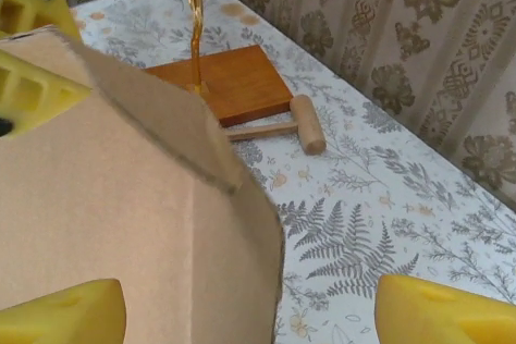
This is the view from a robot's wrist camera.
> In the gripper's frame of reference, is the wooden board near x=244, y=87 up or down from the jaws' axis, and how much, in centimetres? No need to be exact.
Down: 10 centimetres.
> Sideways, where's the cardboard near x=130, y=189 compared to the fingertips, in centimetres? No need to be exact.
Left: 5 centimetres.
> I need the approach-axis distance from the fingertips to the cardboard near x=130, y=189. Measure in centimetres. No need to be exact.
8 centimetres.
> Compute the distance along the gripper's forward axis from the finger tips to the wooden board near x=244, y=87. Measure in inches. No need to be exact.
17 inches.
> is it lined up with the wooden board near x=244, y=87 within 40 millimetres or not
No.
